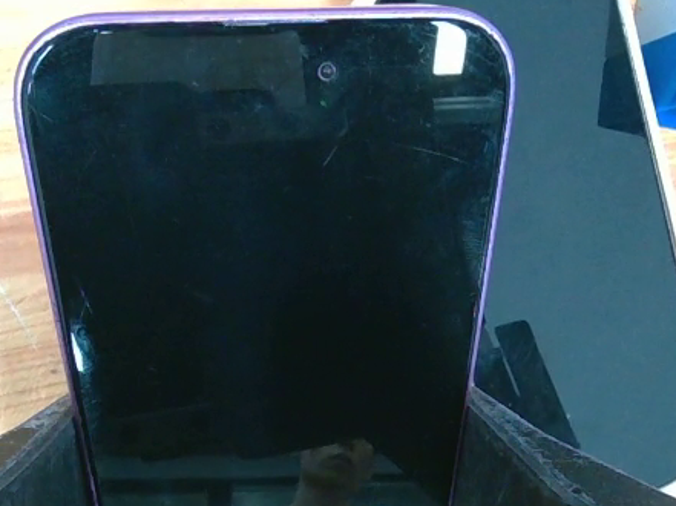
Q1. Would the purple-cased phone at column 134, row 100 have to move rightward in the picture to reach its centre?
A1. yes

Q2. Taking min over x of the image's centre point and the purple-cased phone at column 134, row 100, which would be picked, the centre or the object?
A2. the object

